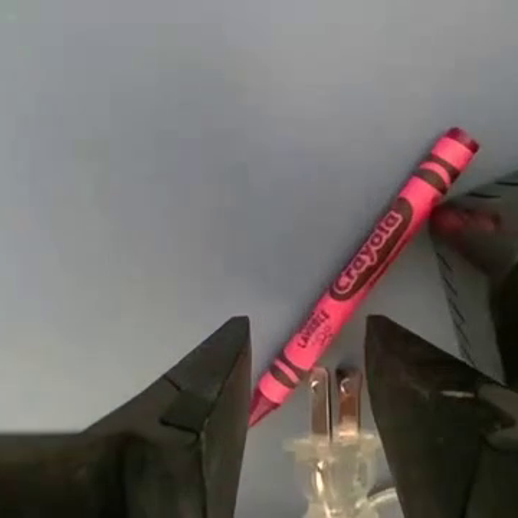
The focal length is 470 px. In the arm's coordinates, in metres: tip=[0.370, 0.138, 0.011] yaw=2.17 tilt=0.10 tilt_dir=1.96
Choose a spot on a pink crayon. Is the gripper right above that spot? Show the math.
Pink crayon: at (451, 156)
Going straight down, the gripper lands at: (308, 319)
Gap right in the picture ≈ 0.032 m
Gap up in the picture ≈ 0.039 m
Picture right, in the arm's axes = (cos(yaw), sin(yaw)) = (cos(2.17), sin(2.17)) = (-0.564, 0.826)
Picture up, in the arm's axes = (-sin(yaw), cos(yaw)) = (-0.826, -0.564)
Move = gap right · picture right + gap up · picture up = 0.032 · (-0.564, 0.826) + 0.039 · (-0.826, -0.564) = (-0.050, 0.004) m
Target = tip + move = (0.370, 0.138) + (-0.050, 0.004) = (0.320, 0.142) m
Distance to move = √((-0.050)² + 0.004²) = 0.050 m
Lined up (within 0.02 m)? 0.050 ≥ 0.02, so no
